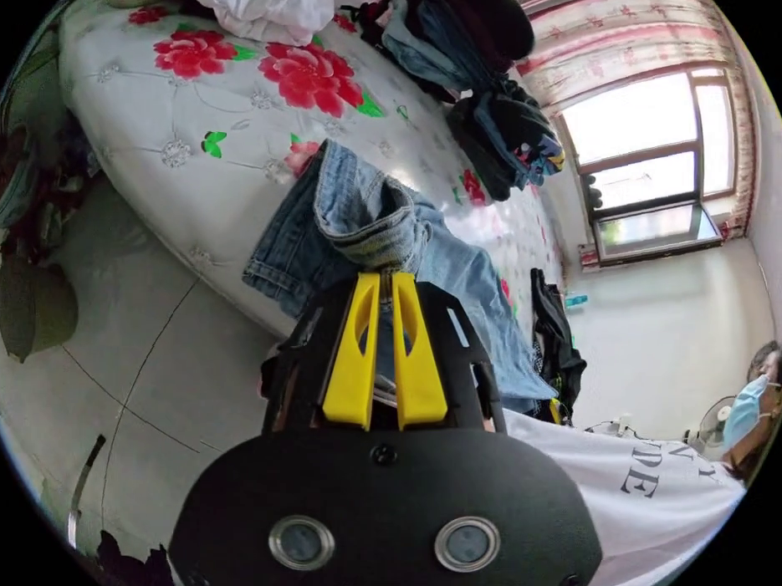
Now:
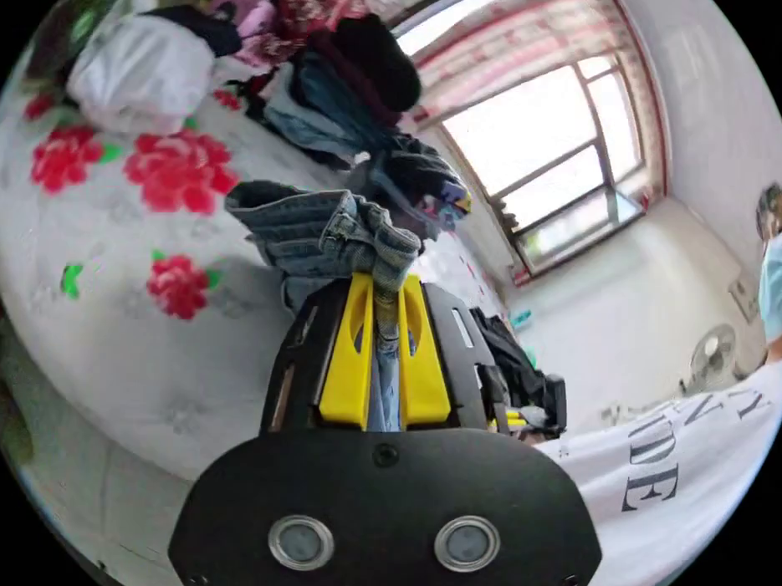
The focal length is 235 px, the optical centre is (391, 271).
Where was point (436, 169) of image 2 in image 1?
[537, 120]
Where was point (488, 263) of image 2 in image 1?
[561, 234]
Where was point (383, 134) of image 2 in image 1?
[491, 76]
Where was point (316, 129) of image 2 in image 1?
[429, 60]
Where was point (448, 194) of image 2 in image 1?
[544, 147]
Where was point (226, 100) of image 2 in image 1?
[343, 23]
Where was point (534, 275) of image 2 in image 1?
[602, 262]
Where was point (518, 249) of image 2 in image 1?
[595, 230]
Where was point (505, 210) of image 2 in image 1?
[593, 185]
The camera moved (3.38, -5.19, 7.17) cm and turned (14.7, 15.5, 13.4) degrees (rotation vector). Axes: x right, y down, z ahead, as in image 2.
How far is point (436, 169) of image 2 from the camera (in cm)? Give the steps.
In image 1: (537, 120)
Lens distortion: too large to triangulate
Depth ≈ 65.2 cm
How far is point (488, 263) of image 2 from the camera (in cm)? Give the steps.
In image 1: (561, 234)
Lens distortion: too large to triangulate
Depth ≈ 270.0 cm
